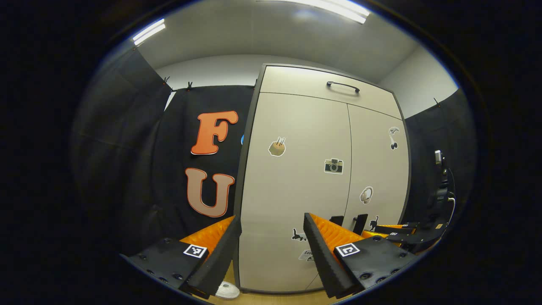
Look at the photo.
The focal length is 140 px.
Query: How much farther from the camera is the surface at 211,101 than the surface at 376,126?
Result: ~47.9 cm
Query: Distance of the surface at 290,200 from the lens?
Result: ~27.5 cm
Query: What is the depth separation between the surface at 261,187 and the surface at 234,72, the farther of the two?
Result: ~128.8 cm
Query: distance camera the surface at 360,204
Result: ~25.8 cm
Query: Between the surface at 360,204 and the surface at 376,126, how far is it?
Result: ~25.1 cm
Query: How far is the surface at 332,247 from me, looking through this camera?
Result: ~7.1 cm
